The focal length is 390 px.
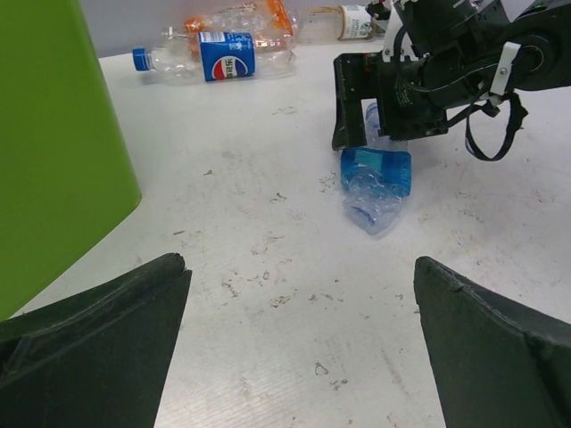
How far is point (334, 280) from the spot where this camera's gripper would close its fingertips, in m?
0.28

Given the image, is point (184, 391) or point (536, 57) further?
point (184, 391)

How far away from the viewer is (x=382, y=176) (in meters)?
0.45

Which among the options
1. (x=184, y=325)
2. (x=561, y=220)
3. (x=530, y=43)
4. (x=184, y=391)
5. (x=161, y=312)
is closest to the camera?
(x=161, y=312)

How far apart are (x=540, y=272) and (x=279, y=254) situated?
307mm

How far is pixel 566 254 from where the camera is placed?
1.466ft

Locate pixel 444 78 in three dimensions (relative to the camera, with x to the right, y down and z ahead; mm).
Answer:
(145, -123, 342)

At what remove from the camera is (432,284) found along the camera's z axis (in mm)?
123

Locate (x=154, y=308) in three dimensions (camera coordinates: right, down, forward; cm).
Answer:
(-4.0, 2.9, 12.1)

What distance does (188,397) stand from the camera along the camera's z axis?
1.143 ft

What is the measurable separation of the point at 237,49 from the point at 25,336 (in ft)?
1.82

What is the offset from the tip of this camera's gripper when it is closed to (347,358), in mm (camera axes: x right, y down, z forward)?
(56, 122, 222)

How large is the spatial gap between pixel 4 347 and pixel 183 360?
326mm

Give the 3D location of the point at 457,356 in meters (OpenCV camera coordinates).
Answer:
(0.046, 0.038, 0.100)

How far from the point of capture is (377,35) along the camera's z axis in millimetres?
683

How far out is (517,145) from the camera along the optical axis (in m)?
0.55

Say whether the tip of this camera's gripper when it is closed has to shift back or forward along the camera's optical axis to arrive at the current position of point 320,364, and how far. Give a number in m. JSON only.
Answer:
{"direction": "forward", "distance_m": 0.218}

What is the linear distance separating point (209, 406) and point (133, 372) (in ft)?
0.89

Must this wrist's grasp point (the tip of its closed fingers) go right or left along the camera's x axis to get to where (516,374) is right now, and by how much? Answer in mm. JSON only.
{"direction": "right", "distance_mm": 38}

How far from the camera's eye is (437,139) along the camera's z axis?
0.55 metres

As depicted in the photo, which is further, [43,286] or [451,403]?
[43,286]

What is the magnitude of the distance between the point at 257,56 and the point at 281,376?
46.5cm

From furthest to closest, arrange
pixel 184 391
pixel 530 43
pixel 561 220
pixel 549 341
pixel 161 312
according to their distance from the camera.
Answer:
1. pixel 561 220
2. pixel 184 391
3. pixel 530 43
4. pixel 161 312
5. pixel 549 341

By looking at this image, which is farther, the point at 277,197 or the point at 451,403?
the point at 277,197

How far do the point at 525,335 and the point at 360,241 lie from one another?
1.244ft

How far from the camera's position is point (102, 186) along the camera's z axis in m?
0.40

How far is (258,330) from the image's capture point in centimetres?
38.4
